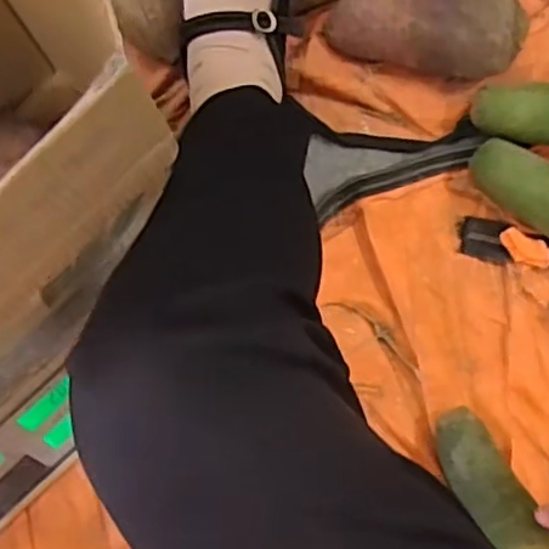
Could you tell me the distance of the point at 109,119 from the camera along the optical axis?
0.32 m

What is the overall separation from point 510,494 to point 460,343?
0.457 ft

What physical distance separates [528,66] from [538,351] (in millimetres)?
270

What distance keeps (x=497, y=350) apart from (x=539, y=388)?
0.169 feet

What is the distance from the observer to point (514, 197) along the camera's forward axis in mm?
647

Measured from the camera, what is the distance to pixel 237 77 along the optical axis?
1.835 ft

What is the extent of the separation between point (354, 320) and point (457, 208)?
0.509 ft

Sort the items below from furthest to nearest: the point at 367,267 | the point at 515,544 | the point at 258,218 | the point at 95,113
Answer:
the point at 367,267
the point at 515,544
the point at 258,218
the point at 95,113

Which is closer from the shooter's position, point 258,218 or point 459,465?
point 258,218

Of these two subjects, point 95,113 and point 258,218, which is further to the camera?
point 258,218

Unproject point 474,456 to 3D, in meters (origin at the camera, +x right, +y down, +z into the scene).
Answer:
(0.167, 0.152, 0.614)

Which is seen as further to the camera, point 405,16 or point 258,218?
point 405,16

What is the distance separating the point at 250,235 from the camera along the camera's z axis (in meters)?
0.41

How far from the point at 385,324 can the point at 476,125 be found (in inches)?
7.80

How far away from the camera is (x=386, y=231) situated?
0.66 meters

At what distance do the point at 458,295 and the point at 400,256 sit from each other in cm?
6.7

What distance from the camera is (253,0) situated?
578mm

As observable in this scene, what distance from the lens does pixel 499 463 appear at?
620 mm

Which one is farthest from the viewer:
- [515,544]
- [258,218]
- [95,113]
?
[515,544]

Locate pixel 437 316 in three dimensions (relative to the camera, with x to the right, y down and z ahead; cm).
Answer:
(14.9, 3.8, 67.2)

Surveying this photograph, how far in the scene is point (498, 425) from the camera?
67.2cm

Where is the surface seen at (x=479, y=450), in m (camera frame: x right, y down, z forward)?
(0.172, 0.147, 0.617)

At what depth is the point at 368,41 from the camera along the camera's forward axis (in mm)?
660
